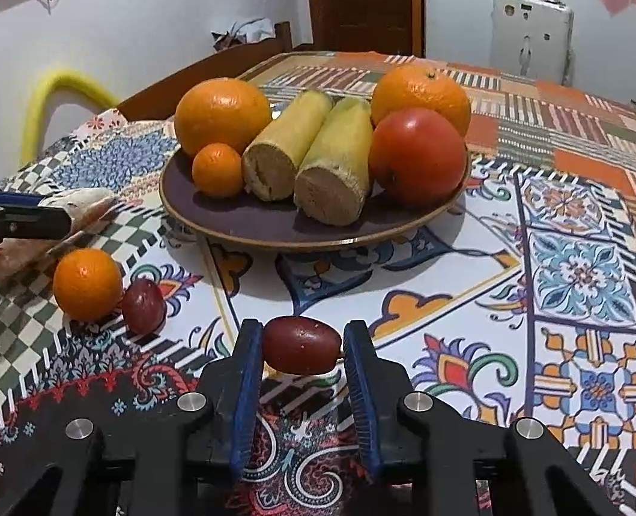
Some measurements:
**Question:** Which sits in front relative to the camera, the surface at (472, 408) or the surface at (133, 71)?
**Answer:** The surface at (472, 408)

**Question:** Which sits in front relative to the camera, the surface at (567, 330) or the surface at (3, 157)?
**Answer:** The surface at (567, 330)

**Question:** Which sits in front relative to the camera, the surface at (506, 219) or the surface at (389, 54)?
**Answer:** The surface at (506, 219)

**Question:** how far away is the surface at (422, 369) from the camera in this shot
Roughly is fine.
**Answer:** Approximately 14 cm

